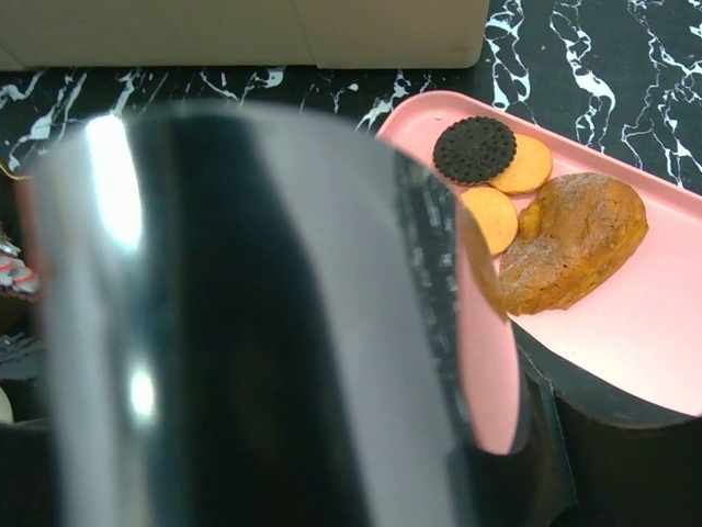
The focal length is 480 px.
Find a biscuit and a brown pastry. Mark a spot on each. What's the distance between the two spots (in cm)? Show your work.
Biscuit: pixel (486, 202), depth ~ 27.3 cm
Brown pastry: pixel (582, 230), depth ~ 24.9 cm
Difference in the image plane ~ 5.1 cm
Depth difference = 27.3 - 24.9 = 2.4 cm
Distance = sqrt(difference in the image plane**2 + depth difference**2) = sqrt(5.1**2 + 2.4**2) = 5.6 cm
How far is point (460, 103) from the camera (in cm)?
29.6
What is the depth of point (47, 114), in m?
0.317
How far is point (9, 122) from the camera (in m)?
0.316
